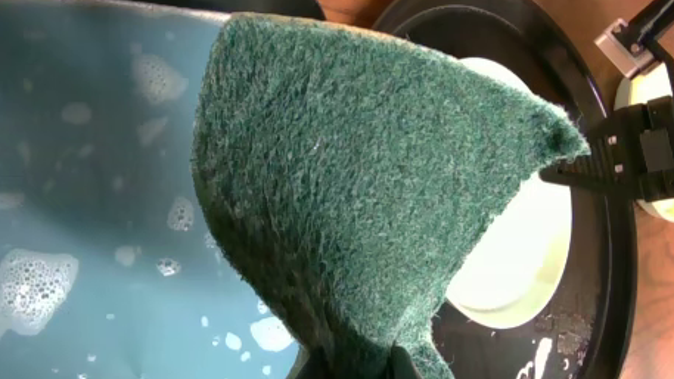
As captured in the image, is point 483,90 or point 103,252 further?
point 103,252

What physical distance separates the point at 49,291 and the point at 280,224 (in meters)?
0.143

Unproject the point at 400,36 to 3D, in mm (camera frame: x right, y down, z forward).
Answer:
(42, -101, 316)

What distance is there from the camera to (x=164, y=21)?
0.227m

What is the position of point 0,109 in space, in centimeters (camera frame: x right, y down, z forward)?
(-12.6, -3.0, 18.4)

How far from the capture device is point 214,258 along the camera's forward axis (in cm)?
22.4

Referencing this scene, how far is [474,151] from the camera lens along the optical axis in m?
0.087

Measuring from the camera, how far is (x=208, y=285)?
22.0 centimetres

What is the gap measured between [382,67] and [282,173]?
0.026 metres

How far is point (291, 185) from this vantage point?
0.280ft

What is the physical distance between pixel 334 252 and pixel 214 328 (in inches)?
6.10

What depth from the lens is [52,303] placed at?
0.184 m

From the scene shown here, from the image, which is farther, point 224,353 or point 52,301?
point 224,353

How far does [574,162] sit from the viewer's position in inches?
14.21

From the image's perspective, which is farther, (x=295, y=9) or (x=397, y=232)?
(x=295, y=9)

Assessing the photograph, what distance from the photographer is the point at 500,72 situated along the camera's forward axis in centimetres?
38.3
